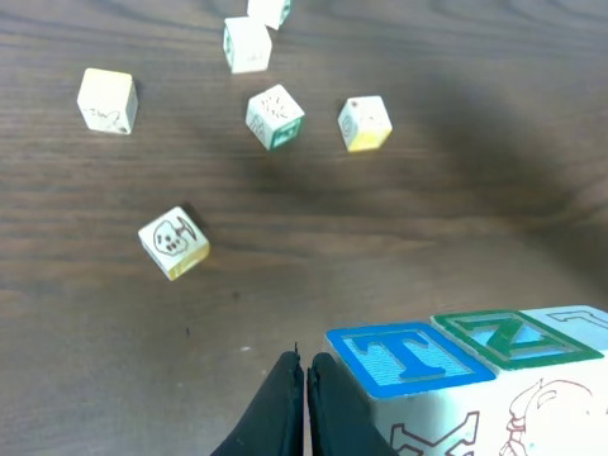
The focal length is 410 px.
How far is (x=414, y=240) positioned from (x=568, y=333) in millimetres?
218

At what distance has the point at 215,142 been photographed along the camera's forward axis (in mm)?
312

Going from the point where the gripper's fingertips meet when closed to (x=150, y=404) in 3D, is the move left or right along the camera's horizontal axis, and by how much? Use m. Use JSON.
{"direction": "left", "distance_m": 0.091}

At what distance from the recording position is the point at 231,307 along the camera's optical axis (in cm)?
27.2

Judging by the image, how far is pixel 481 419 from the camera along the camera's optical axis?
8.3 cm

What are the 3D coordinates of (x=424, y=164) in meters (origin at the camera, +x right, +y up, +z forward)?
(0.103, 0.054, 0.348)

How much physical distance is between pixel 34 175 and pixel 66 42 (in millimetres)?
114

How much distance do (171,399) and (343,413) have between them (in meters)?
0.213

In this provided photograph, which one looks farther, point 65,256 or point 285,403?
point 65,256

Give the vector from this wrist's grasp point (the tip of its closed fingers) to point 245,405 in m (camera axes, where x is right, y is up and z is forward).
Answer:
(-0.037, -0.076, 0.158)

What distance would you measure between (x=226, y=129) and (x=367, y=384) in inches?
10.63

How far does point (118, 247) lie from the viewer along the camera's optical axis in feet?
0.883

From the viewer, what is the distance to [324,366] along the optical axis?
0.083m

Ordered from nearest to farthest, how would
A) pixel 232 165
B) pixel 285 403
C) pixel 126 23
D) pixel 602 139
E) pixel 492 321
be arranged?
pixel 285 403
pixel 492 321
pixel 232 165
pixel 126 23
pixel 602 139

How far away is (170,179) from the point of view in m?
0.294

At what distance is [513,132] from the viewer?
0.385 meters

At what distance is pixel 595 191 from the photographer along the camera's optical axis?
0.382 meters

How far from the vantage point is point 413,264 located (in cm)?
31.2

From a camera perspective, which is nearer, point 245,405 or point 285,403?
point 285,403

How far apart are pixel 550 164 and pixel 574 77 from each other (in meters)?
0.129

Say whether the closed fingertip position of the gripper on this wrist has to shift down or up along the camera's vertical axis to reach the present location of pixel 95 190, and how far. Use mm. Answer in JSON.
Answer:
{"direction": "up", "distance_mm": 59}

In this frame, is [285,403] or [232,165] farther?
[232,165]

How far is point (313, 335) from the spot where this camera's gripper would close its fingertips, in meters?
0.186

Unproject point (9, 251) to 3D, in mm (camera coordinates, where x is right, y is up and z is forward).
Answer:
(-182, -14, 254)

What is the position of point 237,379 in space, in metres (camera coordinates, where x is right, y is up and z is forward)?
(-0.041, -0.095, 0.257)

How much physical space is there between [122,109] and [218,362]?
0.177 metres

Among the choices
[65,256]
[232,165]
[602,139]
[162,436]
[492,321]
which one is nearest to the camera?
[492,321]
